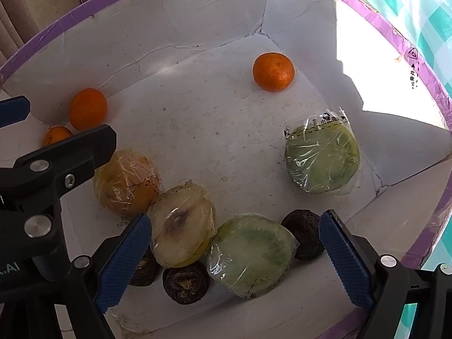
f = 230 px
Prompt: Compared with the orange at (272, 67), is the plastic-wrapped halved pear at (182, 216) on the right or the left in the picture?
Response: Left

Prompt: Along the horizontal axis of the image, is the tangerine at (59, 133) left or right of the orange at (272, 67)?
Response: Left

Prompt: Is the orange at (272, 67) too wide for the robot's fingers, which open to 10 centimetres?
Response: No

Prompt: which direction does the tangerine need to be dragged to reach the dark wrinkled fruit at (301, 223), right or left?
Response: Right

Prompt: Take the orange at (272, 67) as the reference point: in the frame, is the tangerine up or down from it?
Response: Down

